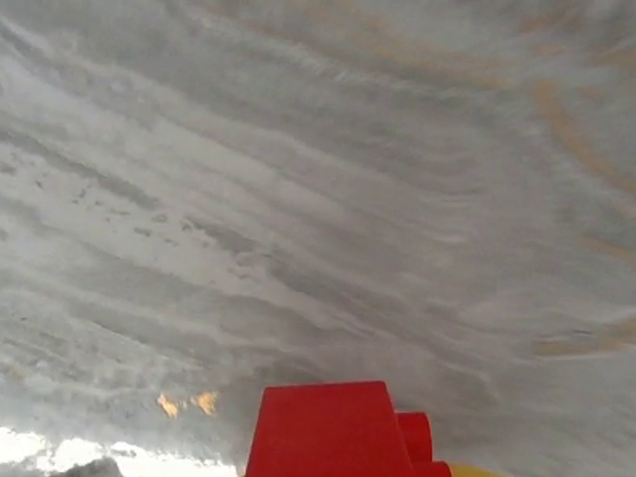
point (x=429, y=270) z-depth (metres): 0.119
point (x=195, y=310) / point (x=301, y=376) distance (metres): 0.024
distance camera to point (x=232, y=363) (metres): 0.122
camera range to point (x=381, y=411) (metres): 0.086
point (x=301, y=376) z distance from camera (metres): 0.121
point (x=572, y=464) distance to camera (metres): 0.120
